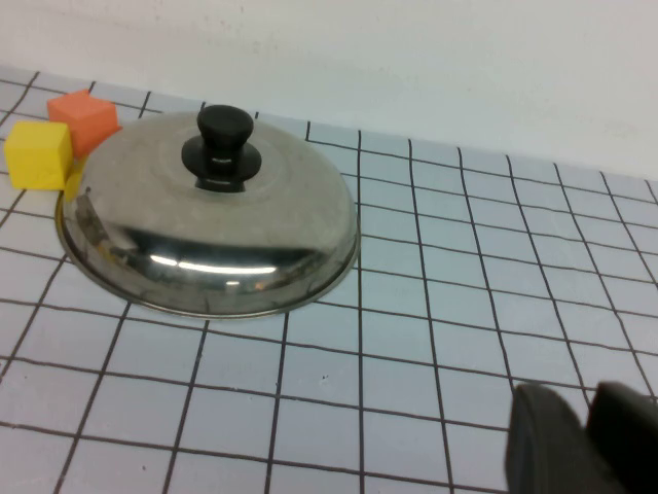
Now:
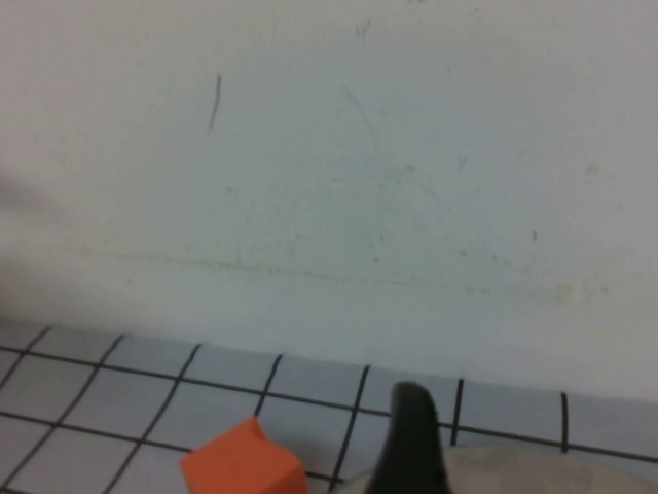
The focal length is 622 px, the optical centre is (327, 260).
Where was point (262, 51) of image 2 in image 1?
out of view
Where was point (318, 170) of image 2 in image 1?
out of view
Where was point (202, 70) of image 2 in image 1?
out of view
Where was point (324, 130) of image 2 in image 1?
out of view
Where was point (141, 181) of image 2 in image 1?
out of view
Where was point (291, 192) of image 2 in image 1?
out of view
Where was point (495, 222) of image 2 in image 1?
out of view
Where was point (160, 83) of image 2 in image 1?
out of view
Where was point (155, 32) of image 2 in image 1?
out of view
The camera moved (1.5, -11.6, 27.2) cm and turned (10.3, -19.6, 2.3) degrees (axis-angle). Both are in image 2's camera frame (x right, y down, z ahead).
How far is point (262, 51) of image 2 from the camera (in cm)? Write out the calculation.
Same point in image 1: out of view, so can't triangulate
Depth by eye ≈ 24.8 cm
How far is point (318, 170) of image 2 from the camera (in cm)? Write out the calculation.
Same point in image 1: out of view, so can't triangulate
Depth by eye ≈ 27.3 cm
